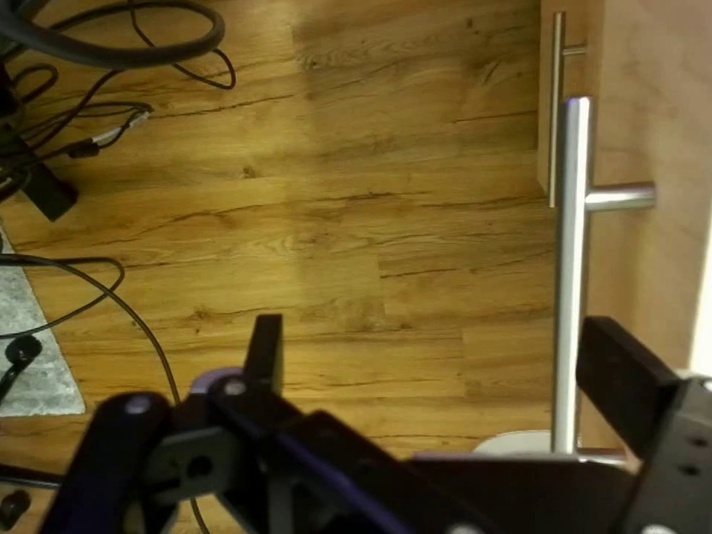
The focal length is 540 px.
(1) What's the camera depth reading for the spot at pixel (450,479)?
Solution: roughly 91 mm
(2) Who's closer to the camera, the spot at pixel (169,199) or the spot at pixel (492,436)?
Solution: the spot at pixel (169,199)
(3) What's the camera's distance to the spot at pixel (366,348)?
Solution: roughly 1180 mm
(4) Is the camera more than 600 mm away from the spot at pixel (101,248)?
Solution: yes
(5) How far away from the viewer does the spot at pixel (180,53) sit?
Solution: roughly 319 mm
